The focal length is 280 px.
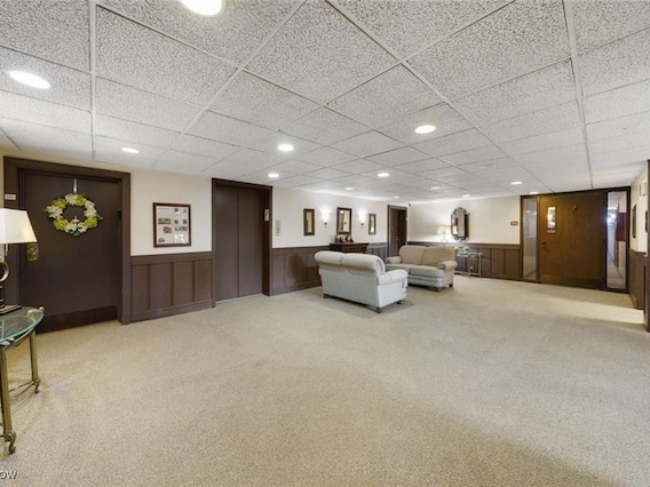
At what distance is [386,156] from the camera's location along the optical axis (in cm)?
359

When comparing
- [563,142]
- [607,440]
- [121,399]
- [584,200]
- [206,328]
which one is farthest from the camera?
[584,200]

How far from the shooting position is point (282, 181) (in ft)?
17.5

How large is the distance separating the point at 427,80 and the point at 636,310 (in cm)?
592

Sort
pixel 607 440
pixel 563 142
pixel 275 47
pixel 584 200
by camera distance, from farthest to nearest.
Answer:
pixel 584 200, pixel 563 142, pixel 607 440, pixel 275 47

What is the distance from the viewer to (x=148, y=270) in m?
4.27

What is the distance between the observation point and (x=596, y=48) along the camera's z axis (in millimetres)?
1485

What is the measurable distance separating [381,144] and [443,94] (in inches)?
45.4

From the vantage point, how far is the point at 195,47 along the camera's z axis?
1.45 m

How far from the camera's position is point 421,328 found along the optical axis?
3.88 meters

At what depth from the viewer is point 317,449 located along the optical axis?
1.74 meters

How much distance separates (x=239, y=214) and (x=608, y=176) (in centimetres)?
672

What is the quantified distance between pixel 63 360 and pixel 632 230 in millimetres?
9366

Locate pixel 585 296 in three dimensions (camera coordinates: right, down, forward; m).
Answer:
(5.28, 1.08, 5.83)

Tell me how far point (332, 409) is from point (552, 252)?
7769 mm

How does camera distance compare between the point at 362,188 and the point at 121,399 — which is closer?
the point at 121,399

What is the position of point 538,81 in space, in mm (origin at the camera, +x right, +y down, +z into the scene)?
(1354, -1031, 1819)

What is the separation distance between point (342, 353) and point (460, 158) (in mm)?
2882

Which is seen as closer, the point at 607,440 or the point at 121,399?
the point at 607,440

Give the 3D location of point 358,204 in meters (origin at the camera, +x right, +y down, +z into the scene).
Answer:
(0.93, -1.11, 7.89)

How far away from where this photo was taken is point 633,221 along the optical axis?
5530mm

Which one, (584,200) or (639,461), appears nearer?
(639,461)

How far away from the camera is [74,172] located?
12.1 feet
